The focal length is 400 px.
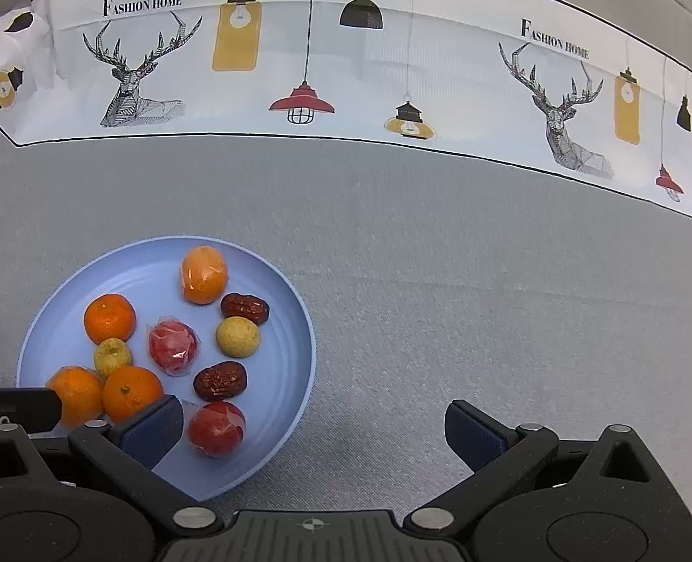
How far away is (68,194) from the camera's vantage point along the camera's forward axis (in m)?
0.348

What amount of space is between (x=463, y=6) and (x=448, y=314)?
0.454 meters

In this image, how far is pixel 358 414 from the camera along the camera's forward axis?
0.235 meters

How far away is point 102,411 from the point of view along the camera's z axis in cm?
19.4

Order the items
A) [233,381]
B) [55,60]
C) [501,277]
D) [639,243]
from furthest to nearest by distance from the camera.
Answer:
1. [55,60]
2. [639,243]
3. [501,277]
4. [233,381]

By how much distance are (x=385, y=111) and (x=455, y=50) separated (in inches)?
5.72

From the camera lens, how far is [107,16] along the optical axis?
42.9cm

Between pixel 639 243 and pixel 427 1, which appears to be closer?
pixel 639 243

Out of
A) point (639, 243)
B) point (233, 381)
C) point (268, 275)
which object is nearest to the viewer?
point (233, 381)

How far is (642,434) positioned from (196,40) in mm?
674

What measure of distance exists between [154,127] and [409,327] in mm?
395

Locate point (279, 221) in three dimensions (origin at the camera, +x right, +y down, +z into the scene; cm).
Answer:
(-5.7, -5.2, 34.5)

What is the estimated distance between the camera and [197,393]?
22.1cm

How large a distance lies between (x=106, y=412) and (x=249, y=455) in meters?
0.089

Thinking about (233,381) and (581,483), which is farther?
(233,381)

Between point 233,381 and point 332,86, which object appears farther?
point 332,86

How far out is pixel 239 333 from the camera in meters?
0.239

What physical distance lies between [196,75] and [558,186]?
49.6cm

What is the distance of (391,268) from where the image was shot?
0.322m

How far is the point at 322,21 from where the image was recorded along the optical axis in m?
0.464

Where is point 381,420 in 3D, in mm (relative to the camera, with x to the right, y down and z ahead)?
(23, 84, 234)

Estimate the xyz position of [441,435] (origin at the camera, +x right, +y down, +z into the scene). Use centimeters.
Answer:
(6.0, 9.4, 23.1)

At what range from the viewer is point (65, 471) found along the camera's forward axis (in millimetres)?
68
